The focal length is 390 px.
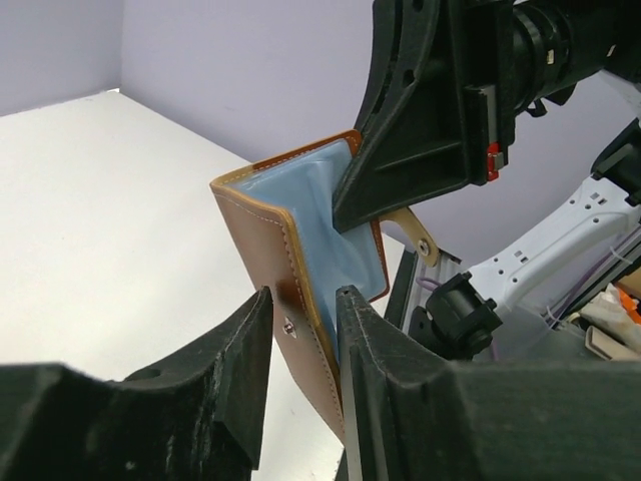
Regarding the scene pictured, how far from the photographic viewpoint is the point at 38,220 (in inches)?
20.07

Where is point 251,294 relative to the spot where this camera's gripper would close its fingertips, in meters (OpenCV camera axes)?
(-0.094, 0.050, 0.403)

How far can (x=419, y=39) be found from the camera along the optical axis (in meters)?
0.182

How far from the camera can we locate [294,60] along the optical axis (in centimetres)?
72.3

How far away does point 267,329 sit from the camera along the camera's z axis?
0.135 m

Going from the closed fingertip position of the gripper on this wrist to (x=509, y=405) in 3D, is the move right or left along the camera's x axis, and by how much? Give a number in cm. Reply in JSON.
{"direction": "right", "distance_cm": 2.1}

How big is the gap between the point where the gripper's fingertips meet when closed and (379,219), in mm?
88

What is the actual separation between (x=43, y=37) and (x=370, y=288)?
0.744m

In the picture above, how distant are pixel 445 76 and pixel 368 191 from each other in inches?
2.68

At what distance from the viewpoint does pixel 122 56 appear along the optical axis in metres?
0.826

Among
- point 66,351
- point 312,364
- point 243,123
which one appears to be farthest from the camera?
point 243,123

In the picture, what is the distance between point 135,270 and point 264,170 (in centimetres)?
39.6

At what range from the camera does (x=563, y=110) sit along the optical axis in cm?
62.8

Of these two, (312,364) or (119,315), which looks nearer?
(312,364)

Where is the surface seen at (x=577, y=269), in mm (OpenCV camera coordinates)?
(478, 45, 730)

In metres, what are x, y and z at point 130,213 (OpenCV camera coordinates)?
(-0.287, -0.047, 0.581)

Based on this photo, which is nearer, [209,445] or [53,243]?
[209,445]

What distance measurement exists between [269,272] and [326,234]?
0.047m

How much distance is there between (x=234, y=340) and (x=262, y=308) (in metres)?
0.035

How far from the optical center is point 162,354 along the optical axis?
1.432 ft

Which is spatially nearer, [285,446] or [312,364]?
[312,364]

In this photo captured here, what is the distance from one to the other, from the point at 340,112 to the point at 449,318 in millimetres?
452

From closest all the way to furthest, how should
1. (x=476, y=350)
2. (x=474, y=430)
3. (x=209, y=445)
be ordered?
(x=474, y=430) → (x=209, y=445) → (x=476, y=350)

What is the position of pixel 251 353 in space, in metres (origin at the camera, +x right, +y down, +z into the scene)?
(-0.019, 0.029, 0.106)

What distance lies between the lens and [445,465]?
3.7 centimetres

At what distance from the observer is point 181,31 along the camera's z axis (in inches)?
29.98

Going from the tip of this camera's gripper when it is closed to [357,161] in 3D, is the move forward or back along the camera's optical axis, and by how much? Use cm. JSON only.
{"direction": "forward", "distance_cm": 5.0}
